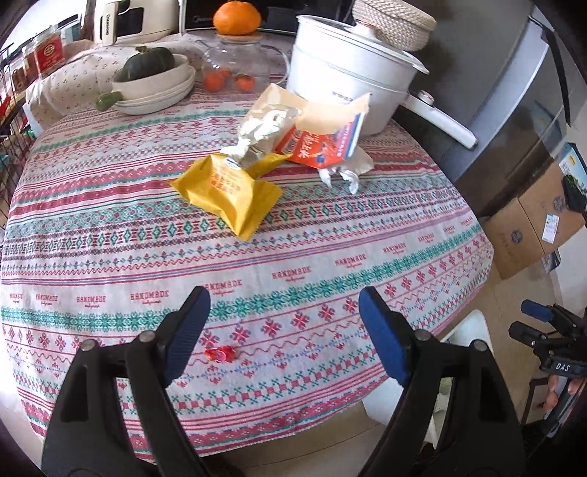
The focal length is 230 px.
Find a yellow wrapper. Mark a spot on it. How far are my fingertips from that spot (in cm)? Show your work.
Where the fingertips would meet: pixel (283, 290), depth ~ 13.1 cm
Yellow wrapper: pixel (215, 186), depth ~ 22.1 cm
Ahead = object depth - fingertip depth = 22.1 - 13.1 = 9.0 cm
Right of the fingertips ~ -7.0 cm
Down from the fingertips ~ -8.1 cm
Straight-line distance = sqrt(ahead**2 + right**2 + down**2) = sqrt(9.0**2 + (-7.0)**2 + (-8.1)**2) = 14.0 cm
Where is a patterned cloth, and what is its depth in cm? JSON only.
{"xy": [105, 250], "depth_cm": 18.5}
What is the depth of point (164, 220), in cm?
22.0
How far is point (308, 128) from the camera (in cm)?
30.1
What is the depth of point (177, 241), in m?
0.212
